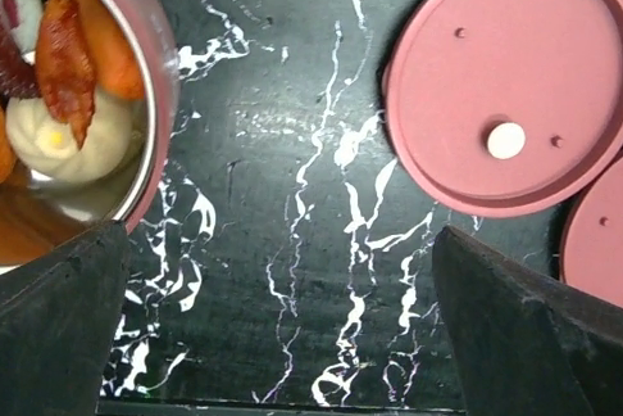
Q1. To hide the food at (42, 140), which half of the photo should you cover, the left or right?
A1. left

Q2. Which way should the food at (42, 140) slide to reach the farther side edge of the photo, left or right?
A2. right

